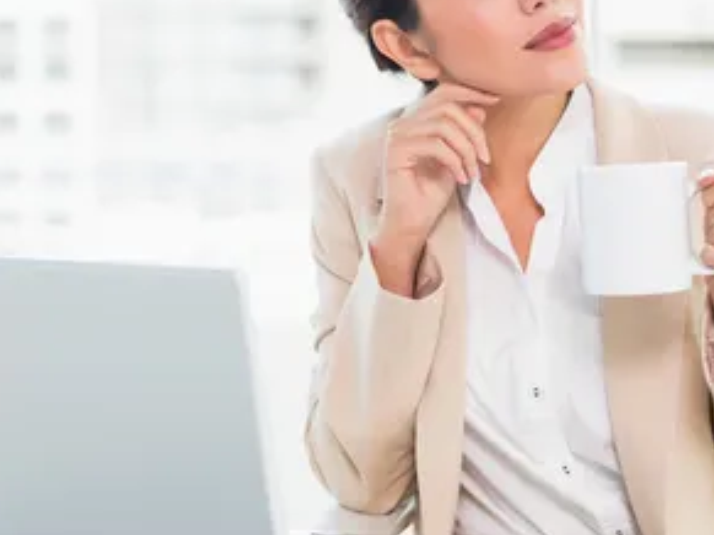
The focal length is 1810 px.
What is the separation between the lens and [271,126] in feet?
9.75

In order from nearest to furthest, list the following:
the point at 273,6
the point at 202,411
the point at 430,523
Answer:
the point at 202,411
the point at 430,523
the point at 273,6

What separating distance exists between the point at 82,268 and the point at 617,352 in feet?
2.41

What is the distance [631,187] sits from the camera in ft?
4.50

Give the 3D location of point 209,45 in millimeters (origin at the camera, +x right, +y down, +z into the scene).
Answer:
(-247, -372, 3023)

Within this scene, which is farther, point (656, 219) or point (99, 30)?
point (99, 30)

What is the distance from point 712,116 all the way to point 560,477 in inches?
14.6

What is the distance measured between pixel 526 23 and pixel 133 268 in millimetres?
793

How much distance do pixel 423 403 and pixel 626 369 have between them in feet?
0.63

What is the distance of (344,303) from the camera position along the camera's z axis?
1.79 meters

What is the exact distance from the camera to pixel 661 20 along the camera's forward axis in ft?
8.55

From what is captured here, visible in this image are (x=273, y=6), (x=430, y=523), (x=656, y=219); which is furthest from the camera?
(x=273, y=6)

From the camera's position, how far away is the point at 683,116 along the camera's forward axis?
1717 millimetres

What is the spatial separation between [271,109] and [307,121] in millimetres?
74

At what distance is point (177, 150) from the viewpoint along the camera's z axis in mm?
3078

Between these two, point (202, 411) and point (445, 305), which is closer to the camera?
point (202, 411)

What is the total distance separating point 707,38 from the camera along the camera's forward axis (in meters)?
2.59

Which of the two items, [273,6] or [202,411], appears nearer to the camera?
[202,411]

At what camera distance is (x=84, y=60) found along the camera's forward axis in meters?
3.18

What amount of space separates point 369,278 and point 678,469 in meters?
0.33

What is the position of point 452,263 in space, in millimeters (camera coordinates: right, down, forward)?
(90, -4, 1706)

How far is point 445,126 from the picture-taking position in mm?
1651

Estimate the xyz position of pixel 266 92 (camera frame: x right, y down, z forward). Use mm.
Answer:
(-149, -287, 2956)
